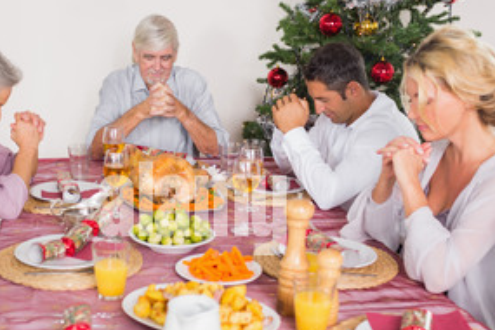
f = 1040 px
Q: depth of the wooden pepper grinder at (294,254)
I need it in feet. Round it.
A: 7 feet or so.
